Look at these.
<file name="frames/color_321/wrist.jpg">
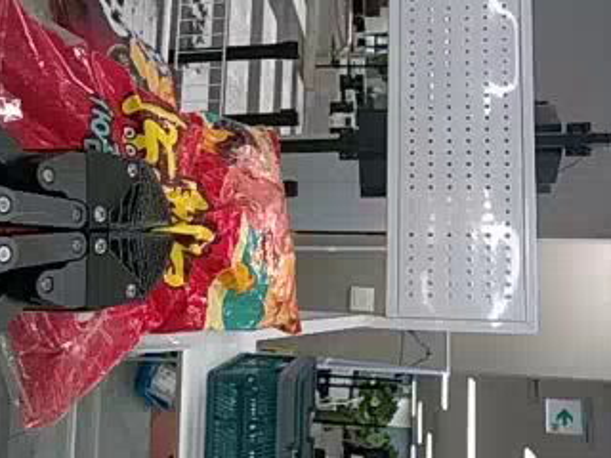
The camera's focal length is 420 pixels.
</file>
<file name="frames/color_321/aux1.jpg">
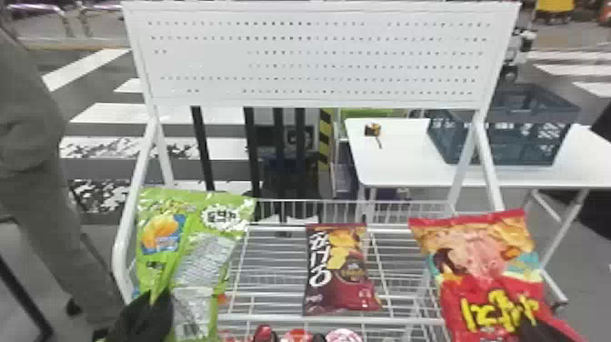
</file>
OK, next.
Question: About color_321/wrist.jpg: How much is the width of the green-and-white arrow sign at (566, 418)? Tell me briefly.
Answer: Maybe 0.23 metres.

